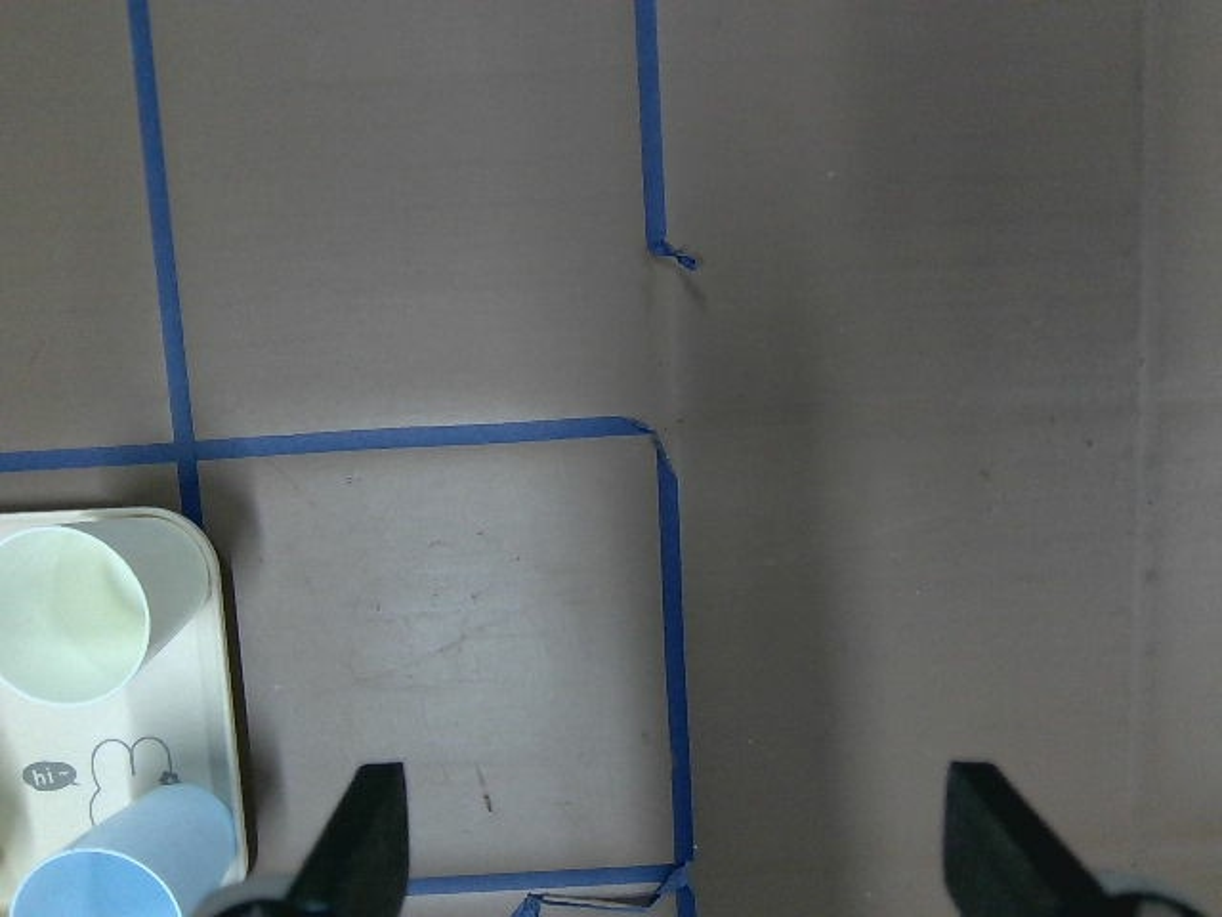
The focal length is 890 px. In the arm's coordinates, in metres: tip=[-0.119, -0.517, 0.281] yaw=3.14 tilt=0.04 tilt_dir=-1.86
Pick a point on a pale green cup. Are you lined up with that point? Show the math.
Pale green cup: at (67, 612)
Going straight down, the gripper lands at: (638, 533)
Gap right in the image ≈ -0.282 m
Gap up in the image ≈ -0.029 m
Image right, in the arm's axes = (cos(yaw), sin(yaw)) = (cos(3.14), sin(3.14)) = (-1.000, 0.002)
Image up, in the arm's axes = (-sin(yaw), cos(yaw)) = (-0.002, -1.000)
Move = gap right · image right + gap up · image up = -0.282 · (-1.000, 0.002) + (-0.029) · (-0.002, -1.000) = (0.282, 0.028) m
Target = tip + move = (-0.119, -0.517) + (0.282, 0.028) = (0.163, -0.489) m
Length of the move = √(0.282² + 0.028²) = 0.283 m
Lined up (within 0.02 m)? 0.283 ≥ 0.02, so no
